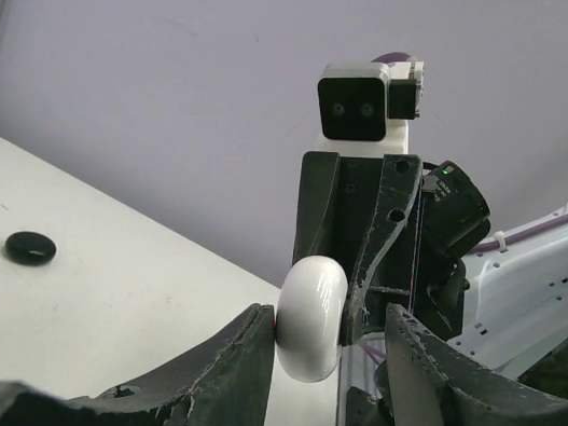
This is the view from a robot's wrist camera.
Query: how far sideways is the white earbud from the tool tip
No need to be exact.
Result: left 5 mm
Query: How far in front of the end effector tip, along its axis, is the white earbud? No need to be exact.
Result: approximately 6 mm
